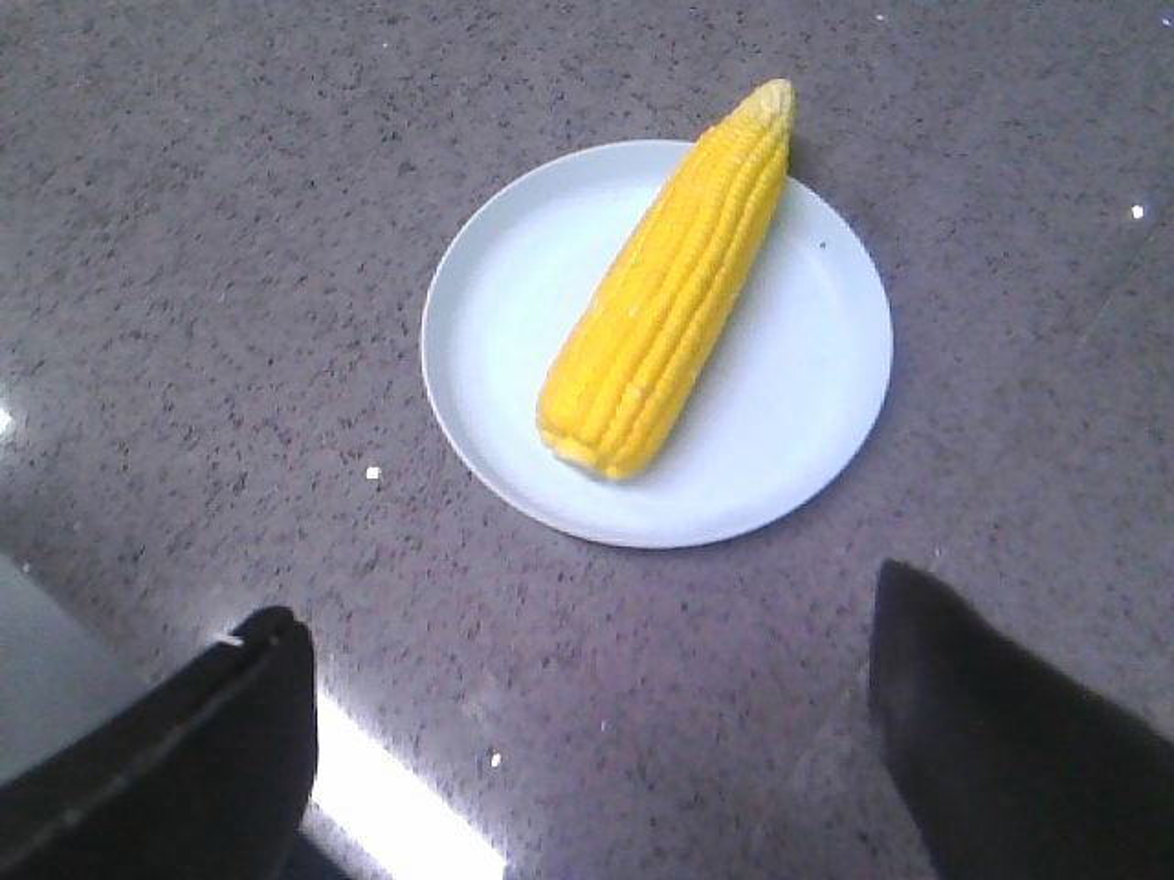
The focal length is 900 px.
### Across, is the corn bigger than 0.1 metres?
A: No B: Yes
A

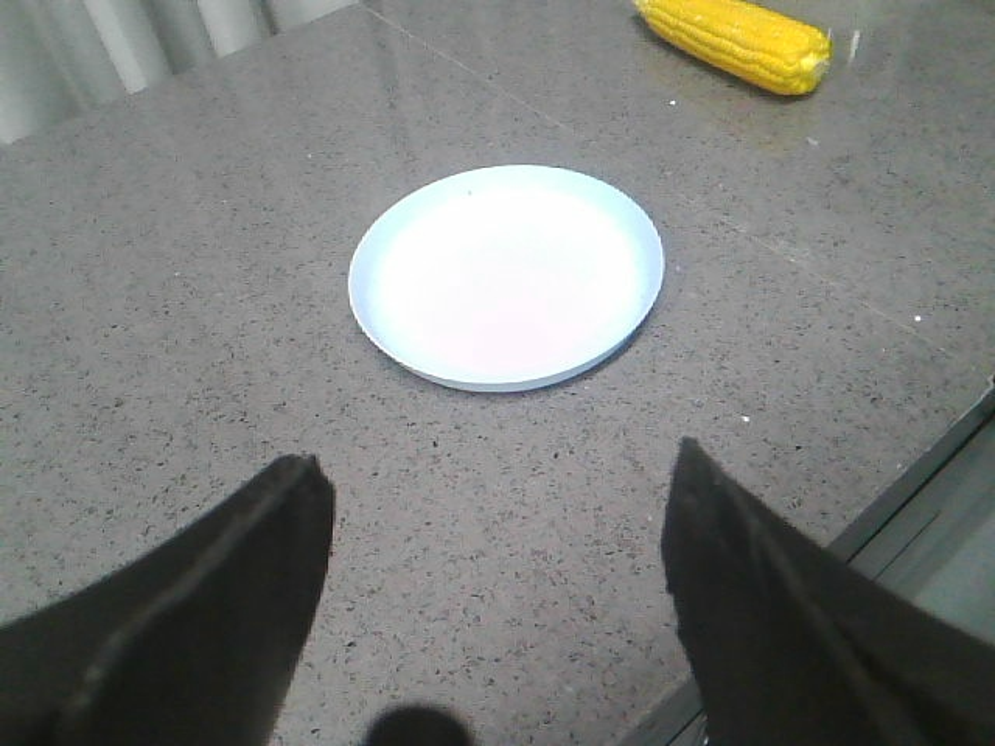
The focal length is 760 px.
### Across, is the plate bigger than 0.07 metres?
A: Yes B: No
A

